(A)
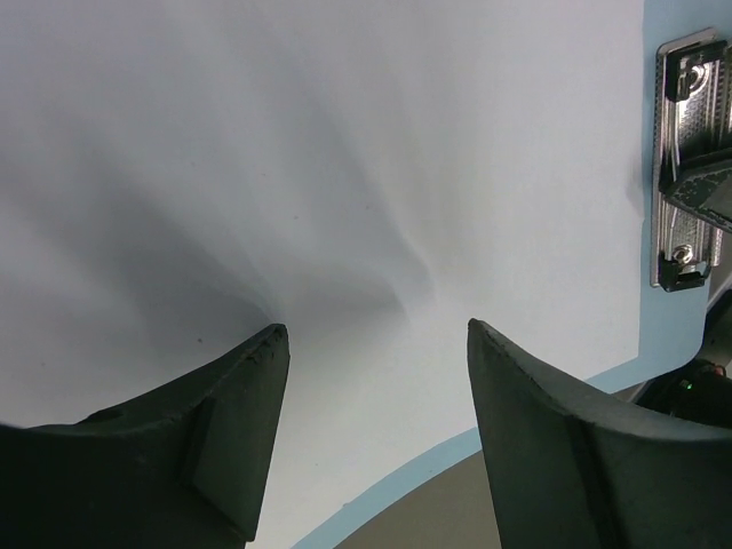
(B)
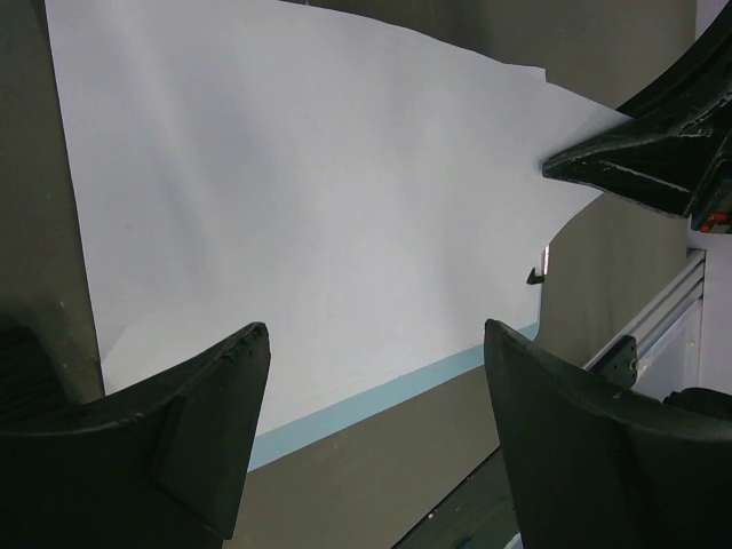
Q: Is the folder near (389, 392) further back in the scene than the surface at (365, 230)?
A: yes
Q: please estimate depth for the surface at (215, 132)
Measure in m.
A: 0.211
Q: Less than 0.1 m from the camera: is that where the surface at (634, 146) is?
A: no
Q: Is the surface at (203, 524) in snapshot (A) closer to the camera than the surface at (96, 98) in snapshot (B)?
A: yes
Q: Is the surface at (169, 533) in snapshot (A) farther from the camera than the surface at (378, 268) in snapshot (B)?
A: no
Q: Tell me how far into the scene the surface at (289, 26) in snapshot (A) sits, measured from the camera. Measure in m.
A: 0.121
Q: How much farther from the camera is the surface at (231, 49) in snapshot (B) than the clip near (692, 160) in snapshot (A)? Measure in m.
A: 0.043
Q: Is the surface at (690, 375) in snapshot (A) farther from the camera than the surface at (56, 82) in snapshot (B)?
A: yes
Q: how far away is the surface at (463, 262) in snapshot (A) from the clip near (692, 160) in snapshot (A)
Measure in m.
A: 0.092
